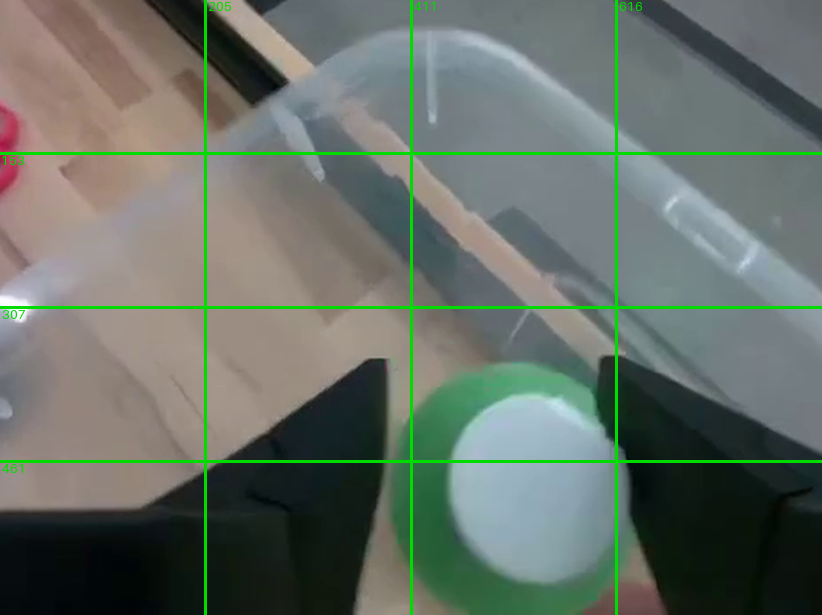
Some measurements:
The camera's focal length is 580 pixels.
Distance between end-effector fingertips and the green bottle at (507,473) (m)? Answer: 0.025 m
